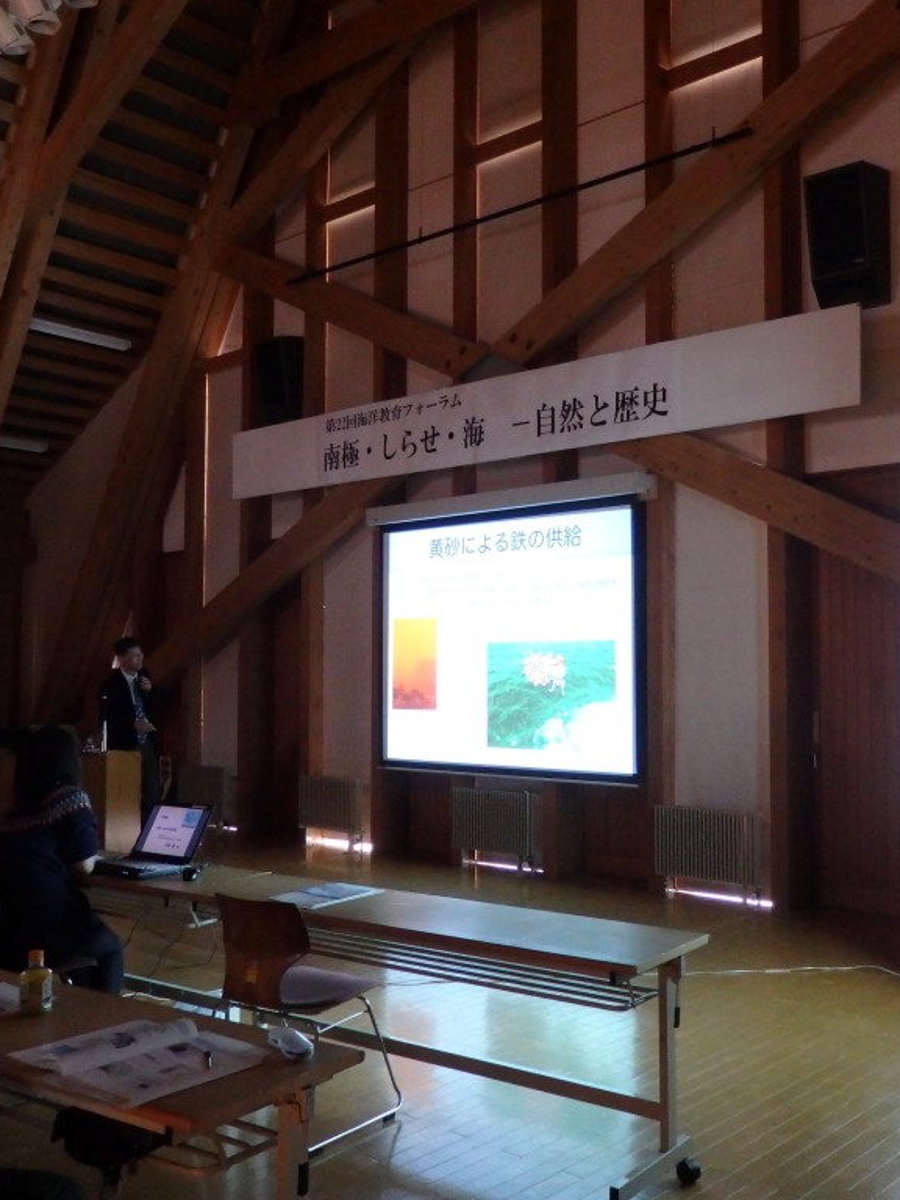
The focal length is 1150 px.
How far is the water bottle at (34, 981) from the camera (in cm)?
261.7
